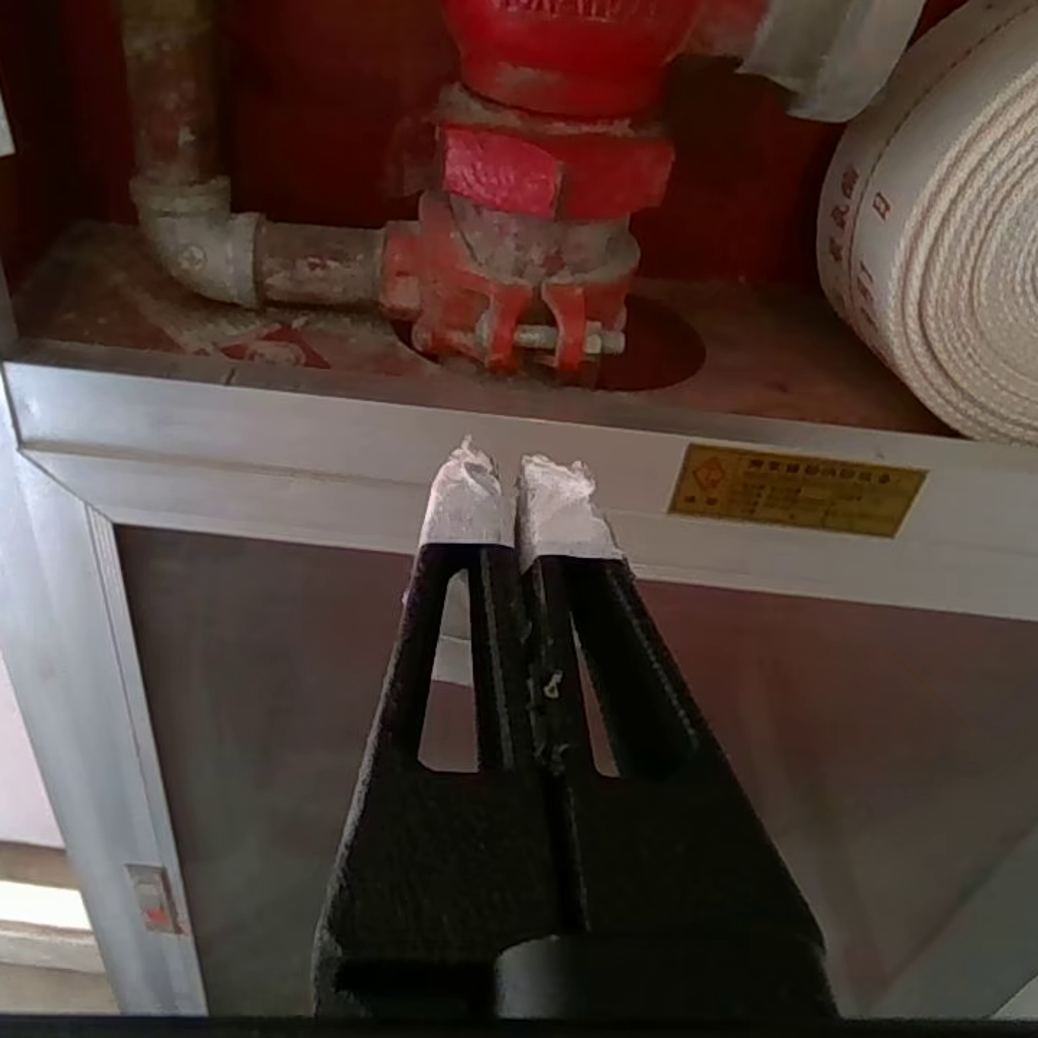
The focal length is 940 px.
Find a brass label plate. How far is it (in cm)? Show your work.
Location: (796, 492)
Endpoints: (678, 477), (912, 505)
Span in the image = √((912 − 678)² + (505 − 477)²) = 236 px
Actual span ≈ 9.3 cm
Distance = focal length × actual span ÷ span in the image = 940 × 9.3 ÷ 236 = 37.0 cm
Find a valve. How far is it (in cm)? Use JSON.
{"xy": [557, 173], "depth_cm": 33.7}
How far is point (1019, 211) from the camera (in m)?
0.331
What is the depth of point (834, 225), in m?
0.400
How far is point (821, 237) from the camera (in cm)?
41.8
